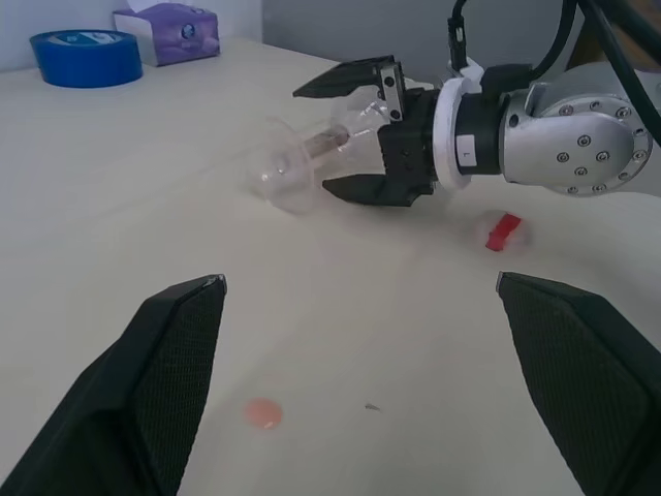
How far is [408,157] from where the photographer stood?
25.6cm

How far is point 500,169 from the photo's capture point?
0.798 ft

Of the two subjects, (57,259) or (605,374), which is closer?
(605,374)

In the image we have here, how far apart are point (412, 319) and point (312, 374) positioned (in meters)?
0.064

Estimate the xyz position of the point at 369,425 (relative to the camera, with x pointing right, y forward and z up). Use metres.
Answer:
(0.016, 0.172, -0.074)

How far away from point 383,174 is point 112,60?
1.335 feet

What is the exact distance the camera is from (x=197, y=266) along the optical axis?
0.813ft

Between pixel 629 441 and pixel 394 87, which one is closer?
pixel 629 441

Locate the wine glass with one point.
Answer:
[284, 171]

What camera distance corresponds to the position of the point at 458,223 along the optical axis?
0.965 feet

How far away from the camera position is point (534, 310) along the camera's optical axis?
8.6 centimetres

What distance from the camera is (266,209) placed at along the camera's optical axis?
29.9 centimetres

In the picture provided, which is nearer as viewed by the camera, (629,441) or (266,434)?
(629,441)

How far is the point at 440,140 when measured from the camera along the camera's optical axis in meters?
0.236

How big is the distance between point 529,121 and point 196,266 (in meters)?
0.205

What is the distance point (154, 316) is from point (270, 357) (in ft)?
0.429

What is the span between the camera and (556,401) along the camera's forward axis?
78mm

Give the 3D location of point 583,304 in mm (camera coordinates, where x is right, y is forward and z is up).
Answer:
(46, 75, -10)
